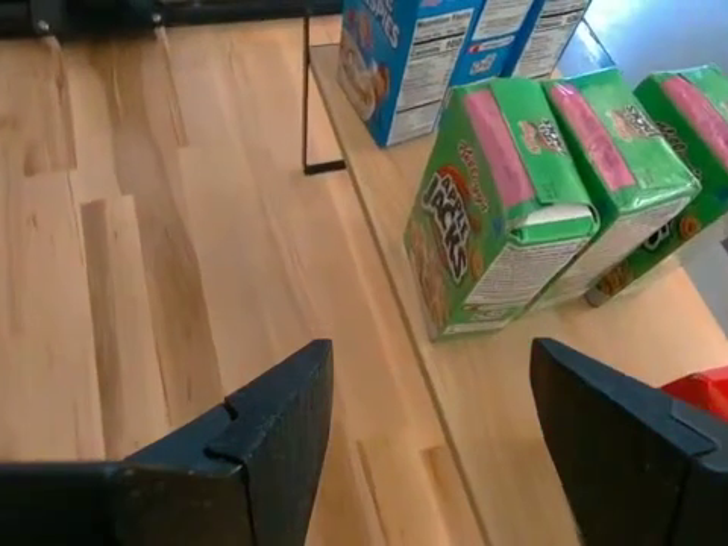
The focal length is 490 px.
**Question:** Along the approach vector, what's the offset from the TCP to the green boxes located at (581,197)?
A) 7.9 centimetres
B) 5.1 centimetres
**Answer:** A

**Question:** Tell me how to nudge the arm so it's aiming right at the green boxes located at (581,197).
A) right: 5.8 centimetres; up: 1.9 centimetres
B) left: 5.8 centimetres; up: 1.9 centimetres
**Answer:** A

